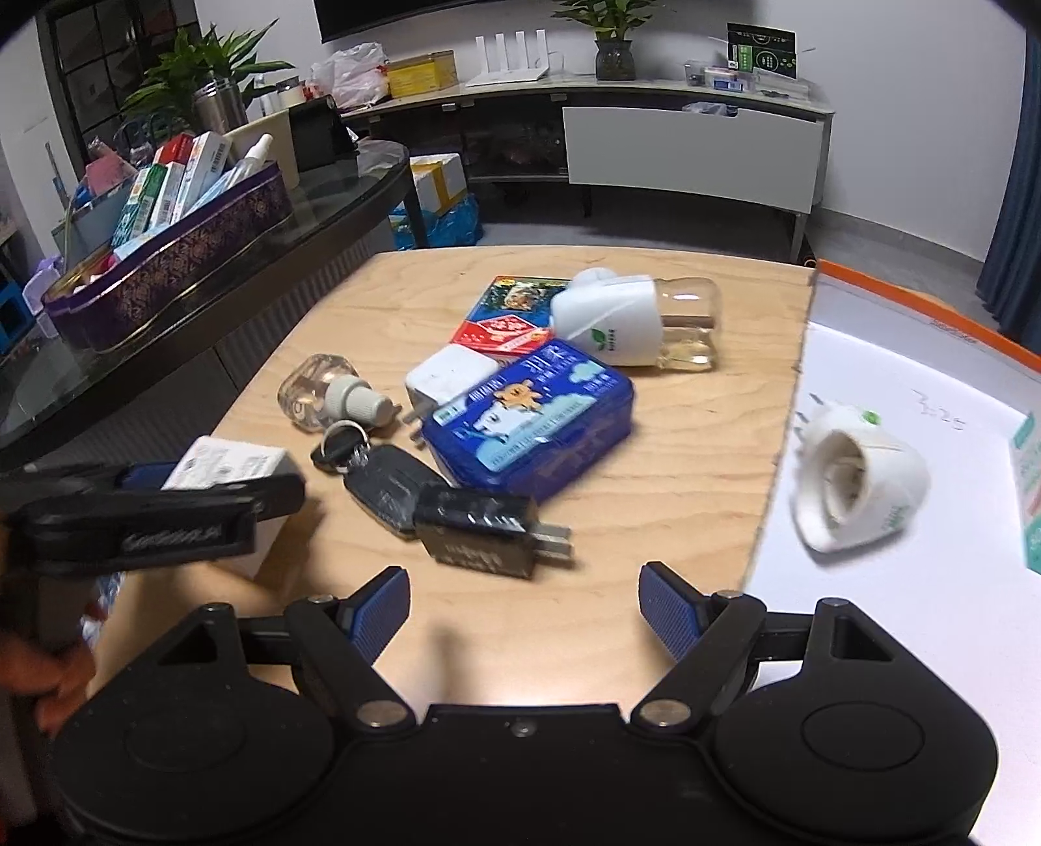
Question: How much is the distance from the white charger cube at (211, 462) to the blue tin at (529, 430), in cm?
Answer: 15.5cm.

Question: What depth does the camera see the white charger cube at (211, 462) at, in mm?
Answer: 201mm.

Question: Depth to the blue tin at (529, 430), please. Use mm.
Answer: 200mm.

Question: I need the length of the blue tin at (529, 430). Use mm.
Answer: 88mm.

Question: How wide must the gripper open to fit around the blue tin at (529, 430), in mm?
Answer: 61mm.

